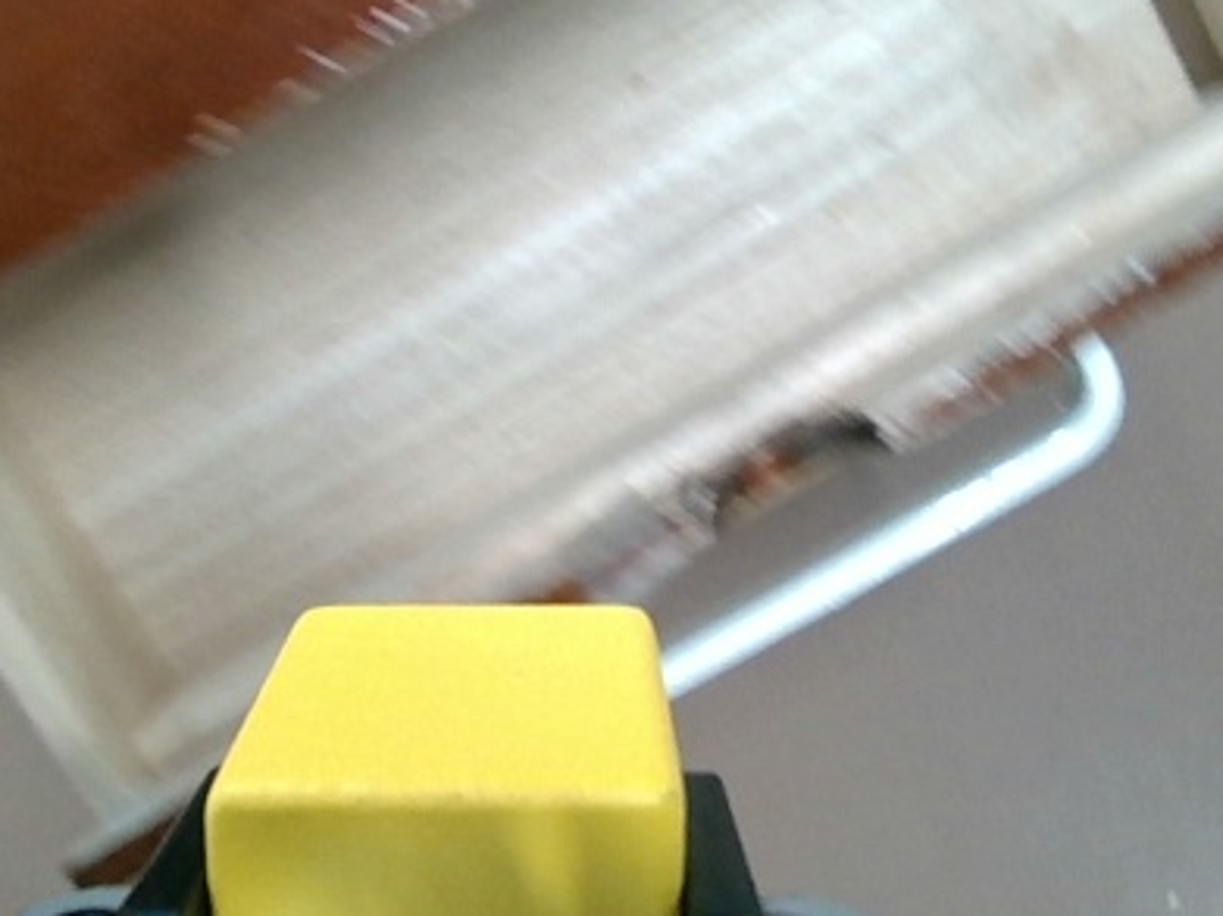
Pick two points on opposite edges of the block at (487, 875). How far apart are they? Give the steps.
Physical size ≈ 4.8 cm
Opposite edges: (211, 875), (680, 875)
Size in the image = 680 - 211 = 469 px
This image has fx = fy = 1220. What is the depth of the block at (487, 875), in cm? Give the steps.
Depth = focal length × physical size / size in the image = 1220 × 4.8 / 469 = 12.5 cm
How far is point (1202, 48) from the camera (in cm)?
29.4
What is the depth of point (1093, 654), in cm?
42.8
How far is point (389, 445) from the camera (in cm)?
29.9
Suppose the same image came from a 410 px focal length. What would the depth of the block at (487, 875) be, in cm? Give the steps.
Depth = focal length × physical size / size in the image = 410 × 4.8 / 469 = 4.2 cm
